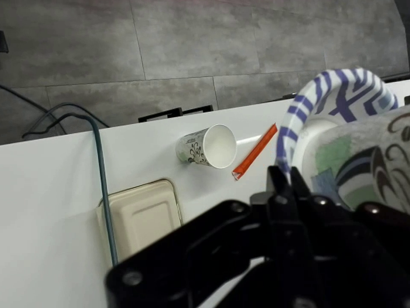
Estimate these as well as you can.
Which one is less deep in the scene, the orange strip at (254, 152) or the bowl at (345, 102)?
the bowl
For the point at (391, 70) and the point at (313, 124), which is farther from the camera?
the point at (391, 70)
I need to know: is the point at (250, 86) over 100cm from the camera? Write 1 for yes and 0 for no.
1
